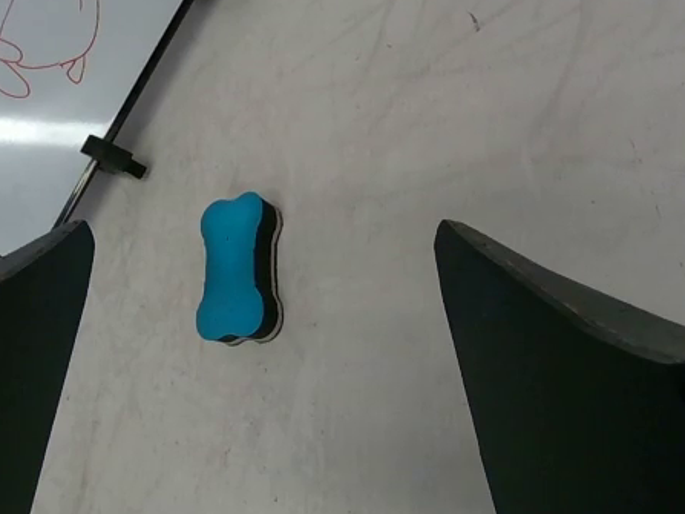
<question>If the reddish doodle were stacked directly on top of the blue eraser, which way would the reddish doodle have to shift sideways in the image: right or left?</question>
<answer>Right</answer>
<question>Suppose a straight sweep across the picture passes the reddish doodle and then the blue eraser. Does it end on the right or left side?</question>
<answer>Right</answer>
